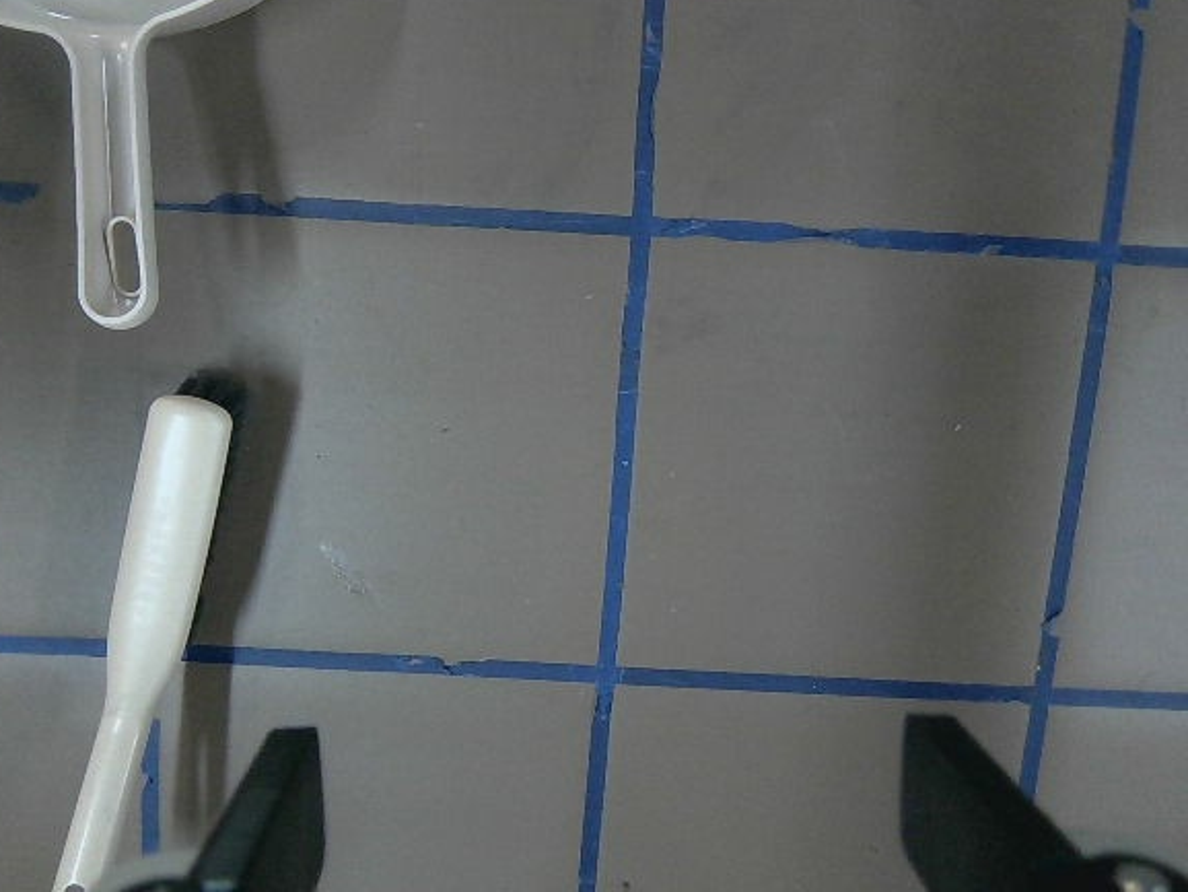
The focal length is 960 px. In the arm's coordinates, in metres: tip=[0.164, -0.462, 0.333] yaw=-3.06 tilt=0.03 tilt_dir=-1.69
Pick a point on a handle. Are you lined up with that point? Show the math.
Handle: at (110, 108)
Spot straight below the gripper: (555, 452)
Gap right in the picture ≈ -0.187 m
Gap up in the picture ≈ 0.163 m
Picture right, in the arm's axes = (cos(yaw), sin(yaw)) = (cos(-3.06), sin(-3.06)) = (-0.997, -0.082)
Picture up, in the arm's axes = (-sin(yaw), cos(yaw)) = (0.082, -0.997)
Move = gap right × picture right + gap up × picture up = -0.187 × (-0.997, -0.082) + 0.163 × (0.082, -0.997) = (0.200, -0.147) m
Target = tip + move = (0.164, -0.462) + (0.200, -0.147) = (0.364, -0.609) m
Distance to move = √(0.200² + (-0.147)²) = 0.248 m
Lined up (within 0.02 m)? 0.248 ≥ 0.02, so no
